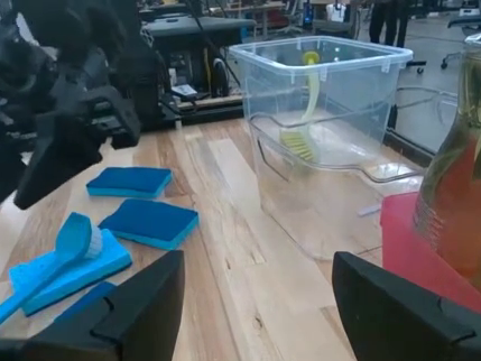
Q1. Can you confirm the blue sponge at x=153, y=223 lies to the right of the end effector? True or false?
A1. False.

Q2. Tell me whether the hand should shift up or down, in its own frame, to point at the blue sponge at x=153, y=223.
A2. Down.

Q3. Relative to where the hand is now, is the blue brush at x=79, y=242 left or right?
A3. Left.

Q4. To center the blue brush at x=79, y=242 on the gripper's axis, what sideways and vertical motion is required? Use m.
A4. 0.153 metres to the left and 0.105 metres down.

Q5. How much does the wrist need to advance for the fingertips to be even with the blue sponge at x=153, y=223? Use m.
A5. 0.278 metres.

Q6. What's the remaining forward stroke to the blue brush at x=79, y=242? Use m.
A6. 0.221 metres.

